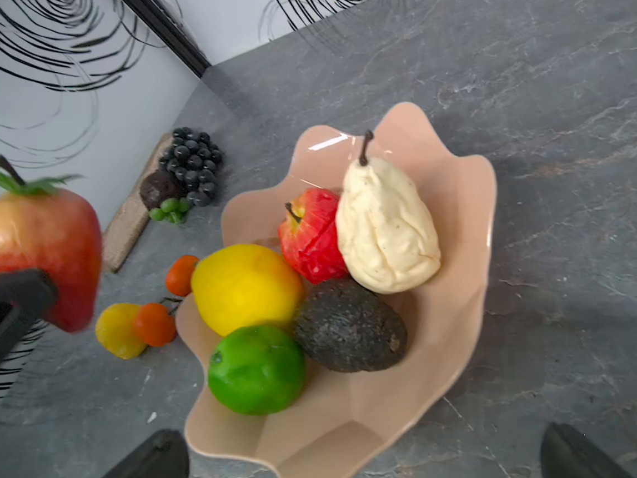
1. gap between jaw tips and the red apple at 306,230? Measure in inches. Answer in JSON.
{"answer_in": 7.0}
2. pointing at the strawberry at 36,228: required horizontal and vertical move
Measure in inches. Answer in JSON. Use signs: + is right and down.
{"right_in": -5.7, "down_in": -0.5}
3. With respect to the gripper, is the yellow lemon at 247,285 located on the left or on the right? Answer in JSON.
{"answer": "left"}
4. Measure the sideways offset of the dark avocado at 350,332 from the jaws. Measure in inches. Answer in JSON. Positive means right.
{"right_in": -0.2}
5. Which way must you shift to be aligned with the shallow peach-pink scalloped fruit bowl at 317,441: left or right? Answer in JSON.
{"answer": "left"}
